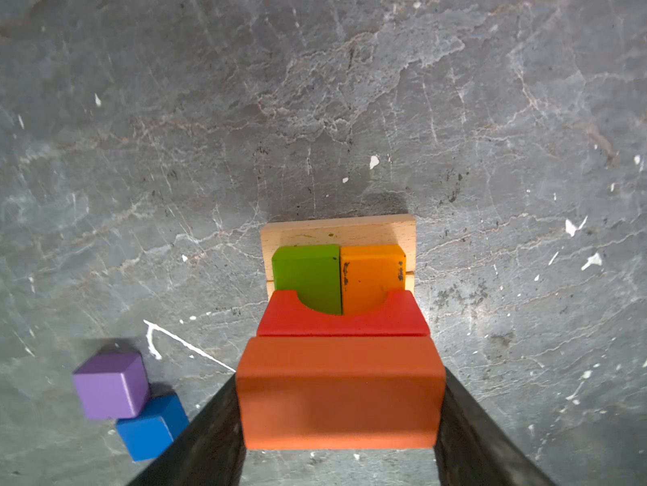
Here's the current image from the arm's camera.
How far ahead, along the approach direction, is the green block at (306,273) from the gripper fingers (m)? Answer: The along-axis distance from the fingertips to the green block at (306,273) works out to 0.038 m.
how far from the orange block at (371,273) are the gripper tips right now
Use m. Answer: From the fingertips, the distance to the orange block at (371,273) comes to 0.044 m.
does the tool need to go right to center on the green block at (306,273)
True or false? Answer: False
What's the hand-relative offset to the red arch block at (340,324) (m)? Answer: Your fingertips get to the red arch block at (340,324) if you move the hand 0.001 m to the right, 0.016 m up and 0.011 m forward.
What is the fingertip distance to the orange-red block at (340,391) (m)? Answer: Measured at the fingertips, my distance to the orange-red block at (340,391) is 0.017 m.
